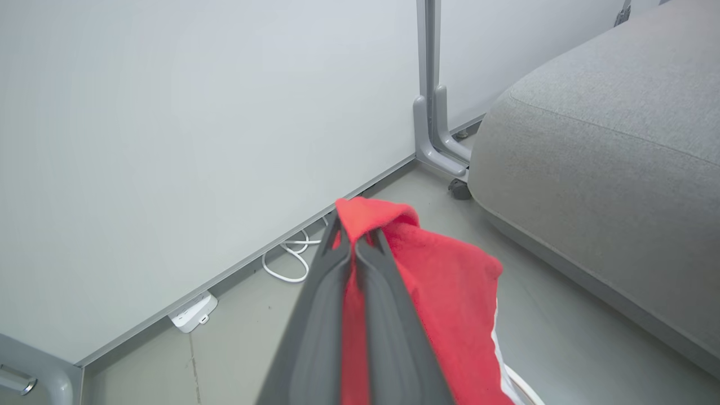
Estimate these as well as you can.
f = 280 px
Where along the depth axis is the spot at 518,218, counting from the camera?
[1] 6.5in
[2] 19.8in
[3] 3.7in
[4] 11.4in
2
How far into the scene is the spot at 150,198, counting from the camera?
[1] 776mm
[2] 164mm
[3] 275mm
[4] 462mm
4
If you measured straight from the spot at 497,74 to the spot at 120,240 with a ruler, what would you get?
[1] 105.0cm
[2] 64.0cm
1
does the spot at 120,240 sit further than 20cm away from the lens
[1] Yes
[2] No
1
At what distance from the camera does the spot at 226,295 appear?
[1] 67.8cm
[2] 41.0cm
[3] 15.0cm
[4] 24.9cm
1
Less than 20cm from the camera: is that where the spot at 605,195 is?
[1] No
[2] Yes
1
